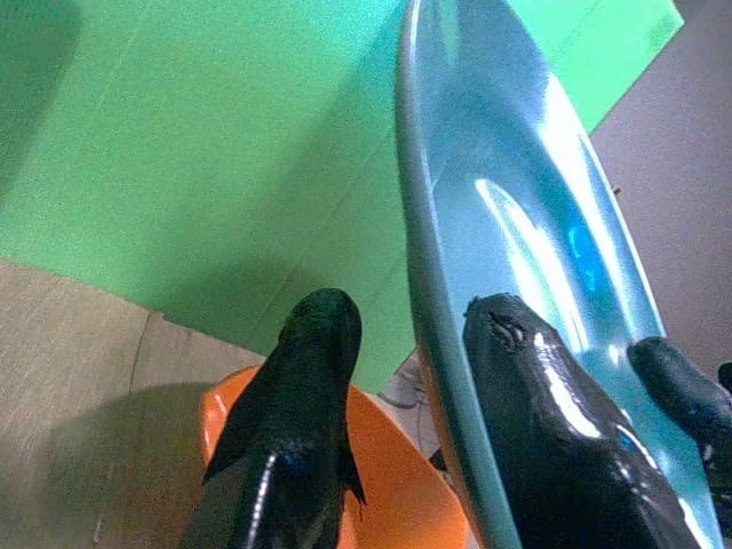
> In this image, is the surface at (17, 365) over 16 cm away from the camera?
Yes
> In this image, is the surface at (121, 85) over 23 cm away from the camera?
Yes
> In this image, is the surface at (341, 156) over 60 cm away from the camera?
No
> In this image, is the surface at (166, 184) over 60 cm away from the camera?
No
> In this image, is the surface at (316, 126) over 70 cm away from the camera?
No
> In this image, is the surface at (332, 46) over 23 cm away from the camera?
Yes
